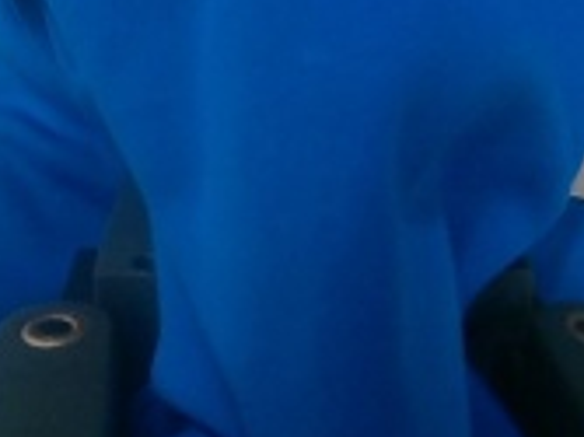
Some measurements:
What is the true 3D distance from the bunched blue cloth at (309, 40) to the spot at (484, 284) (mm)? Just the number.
33

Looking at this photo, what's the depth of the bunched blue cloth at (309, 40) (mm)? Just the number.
73

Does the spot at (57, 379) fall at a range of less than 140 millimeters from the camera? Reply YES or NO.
YES

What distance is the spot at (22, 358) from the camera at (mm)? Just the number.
70

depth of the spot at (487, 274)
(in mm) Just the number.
85

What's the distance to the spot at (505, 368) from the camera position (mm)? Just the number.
82

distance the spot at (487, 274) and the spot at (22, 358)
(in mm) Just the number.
49

